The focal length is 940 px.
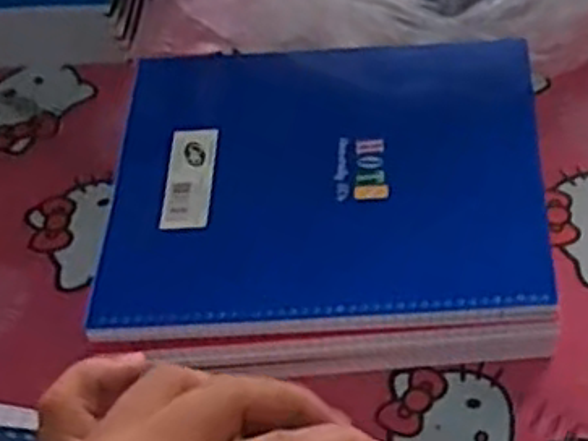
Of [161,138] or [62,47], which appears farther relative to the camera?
[62,47]

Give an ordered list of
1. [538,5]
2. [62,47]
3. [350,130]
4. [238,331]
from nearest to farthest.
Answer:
[238,331]
[350,130]
[538,5]
[62,47]

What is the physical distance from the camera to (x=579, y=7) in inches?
24.83

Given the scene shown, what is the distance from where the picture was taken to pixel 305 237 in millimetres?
537

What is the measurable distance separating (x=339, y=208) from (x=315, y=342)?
8.5 cm

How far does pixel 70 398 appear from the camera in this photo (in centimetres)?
30.1

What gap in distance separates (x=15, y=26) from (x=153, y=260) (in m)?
0.277

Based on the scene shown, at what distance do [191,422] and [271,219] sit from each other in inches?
10.95

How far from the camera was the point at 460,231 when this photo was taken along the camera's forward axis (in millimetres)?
516

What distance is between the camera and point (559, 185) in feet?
1.912

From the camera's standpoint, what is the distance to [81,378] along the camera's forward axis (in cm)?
30.4

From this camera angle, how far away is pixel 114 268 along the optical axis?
0.541m

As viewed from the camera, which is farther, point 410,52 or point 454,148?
point 410,52

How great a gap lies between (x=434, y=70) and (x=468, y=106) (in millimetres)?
39

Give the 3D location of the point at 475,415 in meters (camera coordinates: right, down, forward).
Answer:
(0.100, 0.108, 0.504)

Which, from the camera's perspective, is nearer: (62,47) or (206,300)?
(206,300)

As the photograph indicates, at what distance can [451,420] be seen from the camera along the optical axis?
1.654 ft

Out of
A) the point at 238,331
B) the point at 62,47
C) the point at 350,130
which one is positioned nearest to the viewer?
the point at 238,331

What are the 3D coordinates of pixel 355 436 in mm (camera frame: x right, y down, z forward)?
(19, 65, 280)

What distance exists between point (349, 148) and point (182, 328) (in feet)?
0.473

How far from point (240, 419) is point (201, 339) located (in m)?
0.222

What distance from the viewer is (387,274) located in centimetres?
51.0

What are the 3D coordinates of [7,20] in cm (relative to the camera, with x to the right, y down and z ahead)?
(-20.6, -14.5, 72.9)
